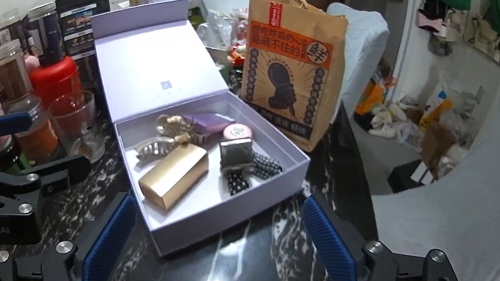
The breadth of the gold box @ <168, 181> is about 0.05 m.
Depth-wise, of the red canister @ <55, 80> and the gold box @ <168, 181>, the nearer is the gold box.
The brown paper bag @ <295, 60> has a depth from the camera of 0.35 m.
